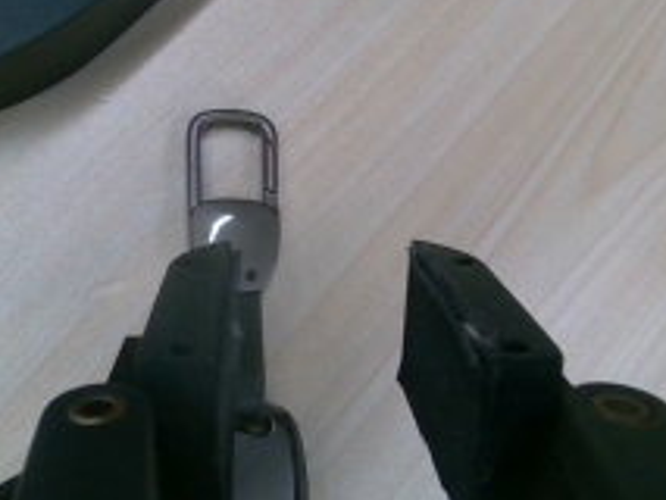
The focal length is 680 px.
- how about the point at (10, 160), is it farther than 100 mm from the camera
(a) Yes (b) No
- (a)
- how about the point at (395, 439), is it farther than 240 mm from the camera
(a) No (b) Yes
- (a)
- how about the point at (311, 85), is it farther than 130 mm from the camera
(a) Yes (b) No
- (a)
